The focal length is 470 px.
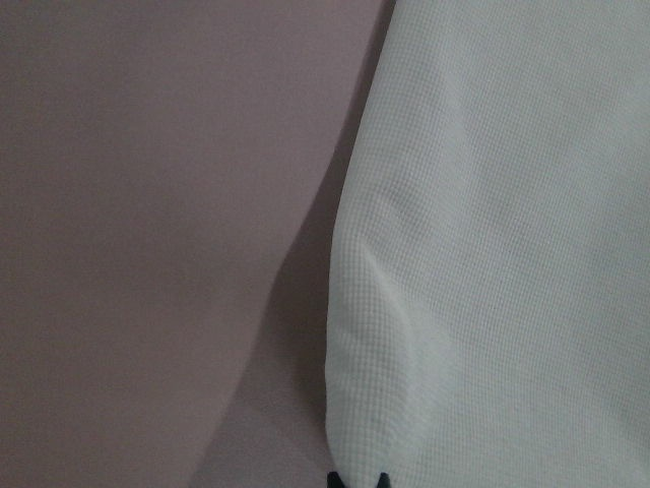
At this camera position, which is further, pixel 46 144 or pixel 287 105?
pixel 287 105

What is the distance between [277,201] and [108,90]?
0.269 ft

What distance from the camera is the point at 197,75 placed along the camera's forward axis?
0.202 metres

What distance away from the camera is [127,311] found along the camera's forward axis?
7.40 inches

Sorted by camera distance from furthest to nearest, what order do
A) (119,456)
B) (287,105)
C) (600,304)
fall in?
(600,304), (287,105), (119,456)

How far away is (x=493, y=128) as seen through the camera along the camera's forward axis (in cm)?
23.1

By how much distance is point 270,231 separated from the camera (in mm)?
204

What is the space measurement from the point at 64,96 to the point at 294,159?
9.5 cm

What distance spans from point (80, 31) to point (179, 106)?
48 mm

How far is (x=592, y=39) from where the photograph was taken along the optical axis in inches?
9.92

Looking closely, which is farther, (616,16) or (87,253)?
(616,16)

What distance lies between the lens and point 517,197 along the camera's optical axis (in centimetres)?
23.0

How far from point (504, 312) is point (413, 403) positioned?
0.235 ft

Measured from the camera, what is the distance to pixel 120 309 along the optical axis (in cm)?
18.7

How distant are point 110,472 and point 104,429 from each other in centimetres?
1.6

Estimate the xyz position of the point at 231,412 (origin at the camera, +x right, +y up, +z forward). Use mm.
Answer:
(-39, -68, 194)

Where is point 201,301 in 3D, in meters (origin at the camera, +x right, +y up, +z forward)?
(-0.051, -0.023, 0.195)

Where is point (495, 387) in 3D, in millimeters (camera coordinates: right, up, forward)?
(76, -63, 212)

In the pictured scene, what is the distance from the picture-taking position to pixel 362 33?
22.2cm

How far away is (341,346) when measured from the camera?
0.557 feet

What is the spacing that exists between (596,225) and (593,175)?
26 millimetres

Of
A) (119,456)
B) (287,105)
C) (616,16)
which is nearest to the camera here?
(119,456)

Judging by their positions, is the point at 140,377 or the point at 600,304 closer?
the point at 140,377
